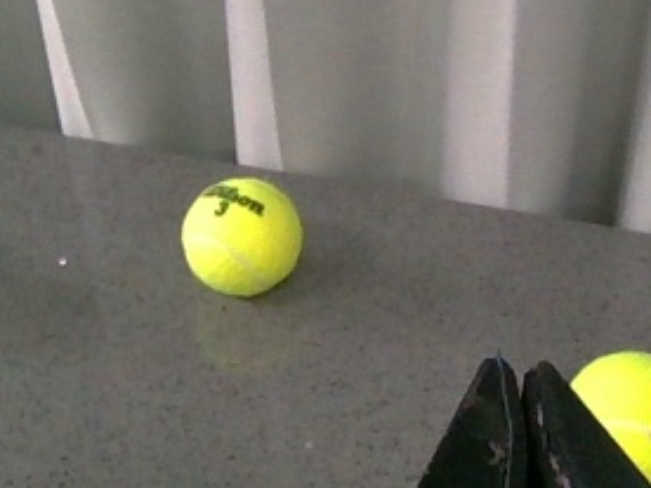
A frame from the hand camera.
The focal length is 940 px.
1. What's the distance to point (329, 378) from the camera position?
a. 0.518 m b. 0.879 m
a
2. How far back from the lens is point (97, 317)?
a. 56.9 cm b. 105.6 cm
a
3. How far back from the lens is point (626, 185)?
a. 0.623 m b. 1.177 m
a
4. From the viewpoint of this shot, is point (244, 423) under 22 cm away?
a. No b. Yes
a
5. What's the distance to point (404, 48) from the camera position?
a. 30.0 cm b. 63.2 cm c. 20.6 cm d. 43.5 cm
b
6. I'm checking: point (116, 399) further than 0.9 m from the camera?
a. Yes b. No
b
